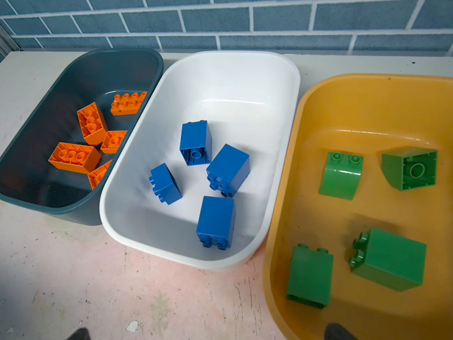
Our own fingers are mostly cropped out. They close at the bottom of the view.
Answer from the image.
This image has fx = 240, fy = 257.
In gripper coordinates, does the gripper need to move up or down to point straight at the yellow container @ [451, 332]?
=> The gripper should go down.
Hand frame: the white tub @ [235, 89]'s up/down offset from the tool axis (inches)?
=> Looks like 2.7 inches up.
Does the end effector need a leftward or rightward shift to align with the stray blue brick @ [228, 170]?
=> Right, as far as I can tell.
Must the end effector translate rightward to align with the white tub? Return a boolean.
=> true
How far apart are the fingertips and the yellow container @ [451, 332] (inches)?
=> About 8.7 inches straight-line.
